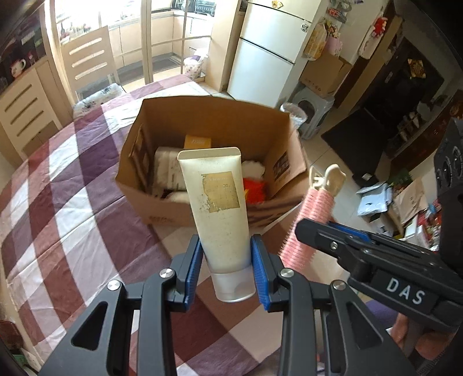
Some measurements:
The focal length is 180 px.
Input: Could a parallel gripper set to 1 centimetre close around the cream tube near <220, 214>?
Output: nope
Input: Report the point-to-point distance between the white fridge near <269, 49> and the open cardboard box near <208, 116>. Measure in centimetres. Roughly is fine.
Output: 126 centimetres
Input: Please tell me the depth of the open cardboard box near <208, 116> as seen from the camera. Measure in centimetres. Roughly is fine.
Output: 25 centimetres
